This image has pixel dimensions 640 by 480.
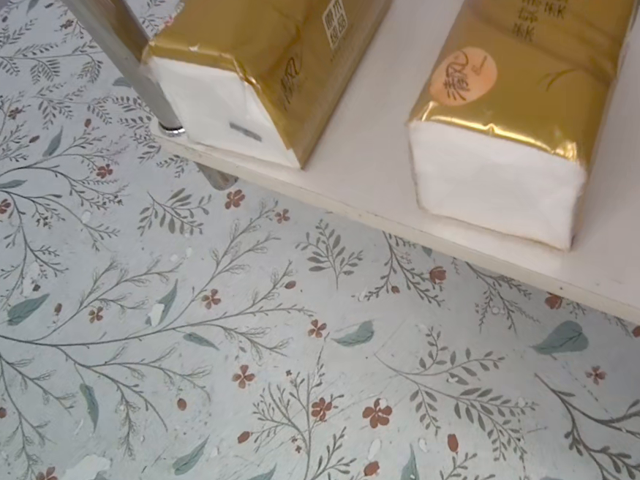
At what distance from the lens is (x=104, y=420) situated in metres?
0.354

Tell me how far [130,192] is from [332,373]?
0.238 meters

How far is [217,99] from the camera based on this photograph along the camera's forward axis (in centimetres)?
29.4

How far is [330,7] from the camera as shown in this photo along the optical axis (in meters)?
0.298

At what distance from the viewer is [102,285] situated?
0.410 m

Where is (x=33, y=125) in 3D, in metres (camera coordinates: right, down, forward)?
(-0.260, -0.098, 0.527)

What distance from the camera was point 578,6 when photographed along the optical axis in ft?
0.708

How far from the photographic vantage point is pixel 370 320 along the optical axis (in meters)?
0.329

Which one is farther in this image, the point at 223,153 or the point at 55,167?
the point at 55,167

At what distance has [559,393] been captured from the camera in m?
0.268

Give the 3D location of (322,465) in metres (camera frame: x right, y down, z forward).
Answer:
(0.004, 0.126, 0.294)

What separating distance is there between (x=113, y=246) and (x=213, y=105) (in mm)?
177

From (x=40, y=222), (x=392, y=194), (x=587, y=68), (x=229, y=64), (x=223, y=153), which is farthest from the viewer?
(x=40, y=222)

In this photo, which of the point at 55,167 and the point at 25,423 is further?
the point at 55,167

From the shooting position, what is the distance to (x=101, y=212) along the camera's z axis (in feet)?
1.469

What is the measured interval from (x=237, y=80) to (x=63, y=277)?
241 millimetres

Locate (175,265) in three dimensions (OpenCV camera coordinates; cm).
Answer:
(-10.4, 1.9, 39.9)

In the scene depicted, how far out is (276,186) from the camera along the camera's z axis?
13.16 inches

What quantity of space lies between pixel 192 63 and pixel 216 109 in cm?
2.9

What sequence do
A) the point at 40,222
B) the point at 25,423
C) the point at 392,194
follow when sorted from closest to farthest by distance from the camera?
the point at 392,194 < the point at 25,423 < the point at 40,222

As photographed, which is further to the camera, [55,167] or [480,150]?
[55,167]

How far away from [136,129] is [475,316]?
13.56 inches

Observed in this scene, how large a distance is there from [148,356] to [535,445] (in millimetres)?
264
